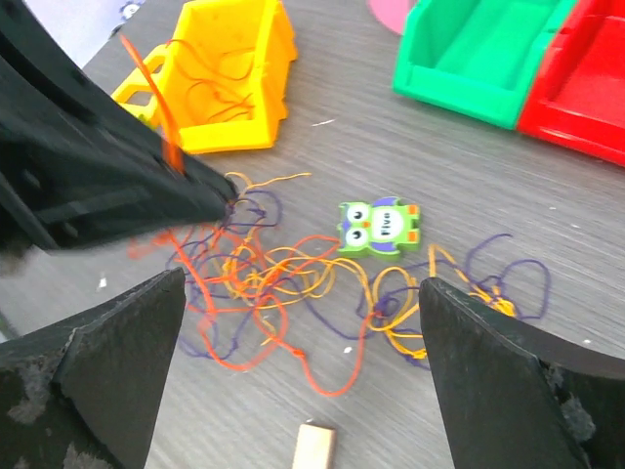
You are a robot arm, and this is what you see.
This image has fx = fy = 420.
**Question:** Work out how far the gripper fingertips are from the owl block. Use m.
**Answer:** 0.222 m

